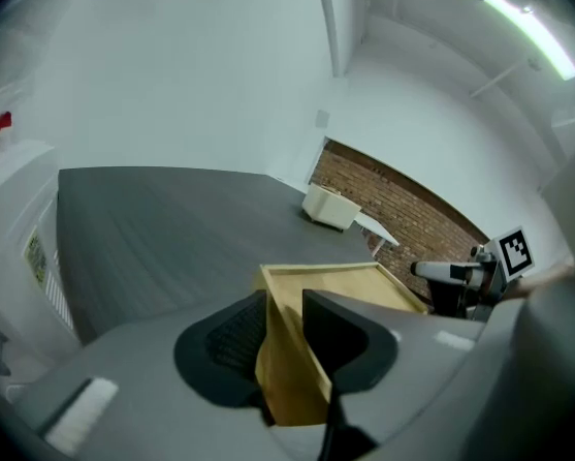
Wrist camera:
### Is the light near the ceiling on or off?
On

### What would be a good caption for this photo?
A gripper's-eye view of a pale wooden object in a white-walled room.

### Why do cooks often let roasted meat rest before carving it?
So it keeps more of its juices

### The spot at pixel x=309, y=251 closer than the point at x=344, y=287?
No.

### Give the depth of the spot at pixel x=327, y=97 relative to the camera.
1.452 meters.

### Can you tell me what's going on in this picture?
A robot gripper's two dark fingers are at a light wooden tray-like object on a grey surface, in a room with white walls and a patch of exposed brick.

